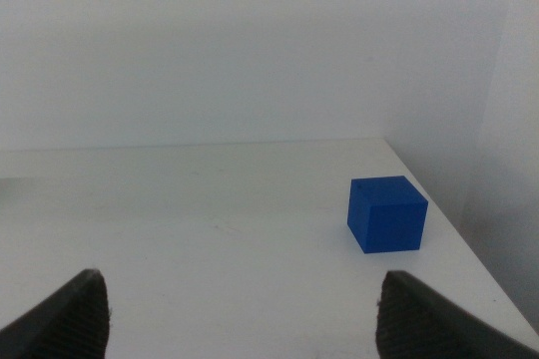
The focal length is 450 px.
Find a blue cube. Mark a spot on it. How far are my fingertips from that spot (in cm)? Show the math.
Where the fingertips would meet: at (241, 303), depth: about 11.9 cm
Blue cube: at (387, 203), depth: about 37.7 cm
Forward = object depth - fingertip depth = 37.7 - 11.9 = 25.8 cm
Right of the fingertips: about 13.8 cm
Down from the fingertips: about -1.4 cm
Total distance = sqrt(forward^2 + right^2 + down^2) = sqrt(25.8^2 + 13.8^2 + (-1.4)^2) = 29.3 cm
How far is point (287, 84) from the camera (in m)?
0.616
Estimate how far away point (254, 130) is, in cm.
64.8
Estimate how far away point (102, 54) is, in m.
0.603
